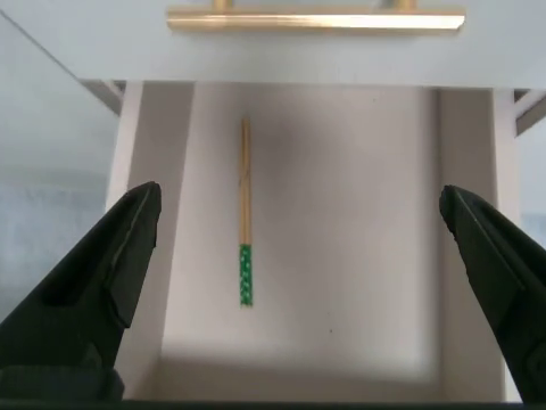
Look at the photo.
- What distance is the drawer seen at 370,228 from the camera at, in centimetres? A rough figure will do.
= 44
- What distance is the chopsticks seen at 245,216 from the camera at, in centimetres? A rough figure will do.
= 46
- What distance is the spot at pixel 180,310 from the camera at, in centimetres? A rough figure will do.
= 45
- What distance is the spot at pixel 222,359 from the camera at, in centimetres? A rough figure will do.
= 44
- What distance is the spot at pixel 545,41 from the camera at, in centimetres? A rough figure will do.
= 19
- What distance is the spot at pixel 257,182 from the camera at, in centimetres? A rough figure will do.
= 46
